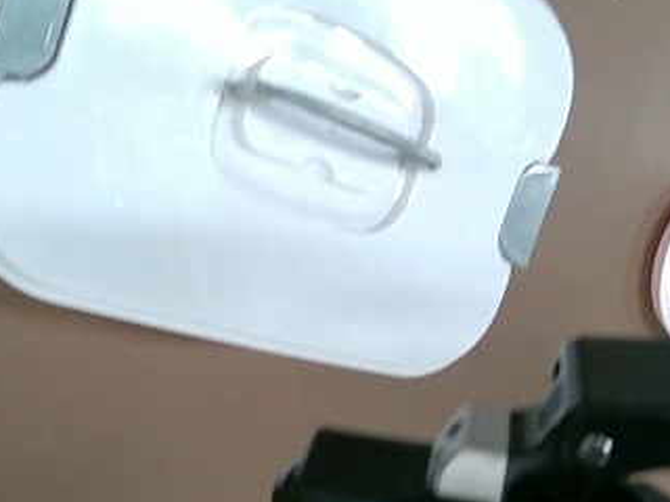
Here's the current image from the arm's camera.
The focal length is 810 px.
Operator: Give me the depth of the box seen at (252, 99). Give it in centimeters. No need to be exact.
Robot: 39 centimetres.
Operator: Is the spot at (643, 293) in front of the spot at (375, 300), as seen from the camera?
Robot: No.
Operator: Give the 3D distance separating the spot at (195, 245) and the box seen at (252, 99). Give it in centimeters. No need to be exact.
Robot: 7 centimetres.
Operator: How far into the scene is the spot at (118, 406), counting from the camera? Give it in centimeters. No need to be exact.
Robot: 56 centimetres.
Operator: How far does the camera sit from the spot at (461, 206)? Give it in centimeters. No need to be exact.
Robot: 48 centimetres.
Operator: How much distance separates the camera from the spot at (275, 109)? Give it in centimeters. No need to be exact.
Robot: 40 centimetres.
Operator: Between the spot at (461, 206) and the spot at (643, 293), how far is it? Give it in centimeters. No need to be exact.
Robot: 45 centimetres.
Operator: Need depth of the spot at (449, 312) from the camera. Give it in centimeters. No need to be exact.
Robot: 49 centimetres.
